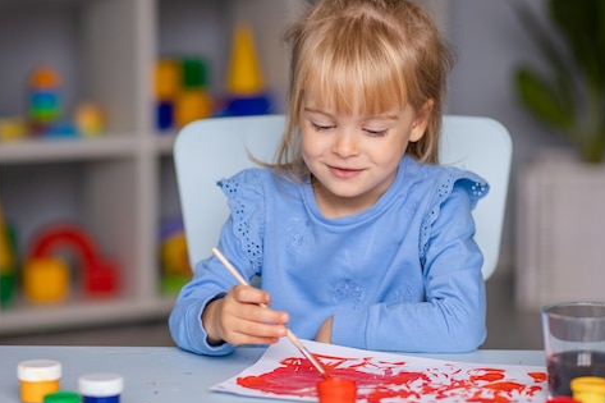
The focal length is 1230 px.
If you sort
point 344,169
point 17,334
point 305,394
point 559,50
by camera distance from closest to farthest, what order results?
point 305,394 → point 344,169 → point 17,334 → point 559,50

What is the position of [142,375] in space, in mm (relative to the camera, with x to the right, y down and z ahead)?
(-150, 163, 1159)

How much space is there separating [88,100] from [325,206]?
7.09 feet

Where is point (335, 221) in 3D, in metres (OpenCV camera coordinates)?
(0.04, 0.02, 1.49)

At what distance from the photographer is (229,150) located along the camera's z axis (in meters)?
1.61

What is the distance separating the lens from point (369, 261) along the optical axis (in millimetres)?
1481

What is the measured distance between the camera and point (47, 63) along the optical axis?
3596mm

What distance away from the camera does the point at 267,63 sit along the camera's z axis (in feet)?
11.2

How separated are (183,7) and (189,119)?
519 millimetres

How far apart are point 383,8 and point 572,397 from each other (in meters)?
0.57

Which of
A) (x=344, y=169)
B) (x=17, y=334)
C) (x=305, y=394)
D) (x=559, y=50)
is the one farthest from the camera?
(x=559, y=50)

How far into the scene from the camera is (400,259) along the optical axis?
147 centimetres

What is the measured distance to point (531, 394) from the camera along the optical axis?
43.1 inches

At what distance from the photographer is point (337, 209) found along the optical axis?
1512 millimetres

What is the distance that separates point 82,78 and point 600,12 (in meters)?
1.50

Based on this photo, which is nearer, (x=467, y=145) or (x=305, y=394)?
(x=305, y=394)

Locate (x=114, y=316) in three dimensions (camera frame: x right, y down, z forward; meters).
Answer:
(-0.50, 0.31, 3.28)

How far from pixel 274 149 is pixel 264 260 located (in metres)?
0.21

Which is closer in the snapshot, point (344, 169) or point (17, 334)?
point (344, 169)

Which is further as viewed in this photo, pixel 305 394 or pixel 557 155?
pixel 557 155

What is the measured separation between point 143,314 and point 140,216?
0.26 m

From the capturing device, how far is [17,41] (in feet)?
11.7

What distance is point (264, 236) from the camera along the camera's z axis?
58.6 inches
